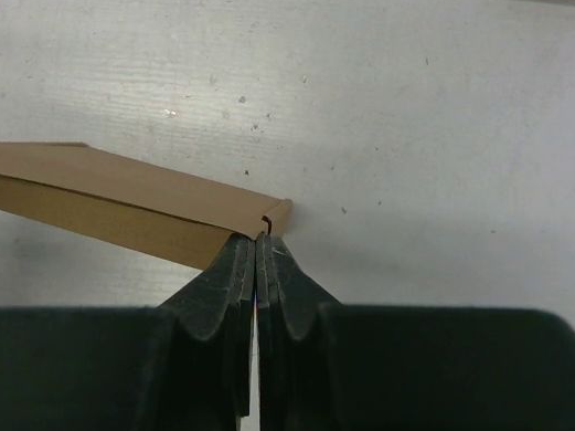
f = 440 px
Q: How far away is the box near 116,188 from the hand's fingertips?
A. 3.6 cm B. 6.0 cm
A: B. 6.0 cm
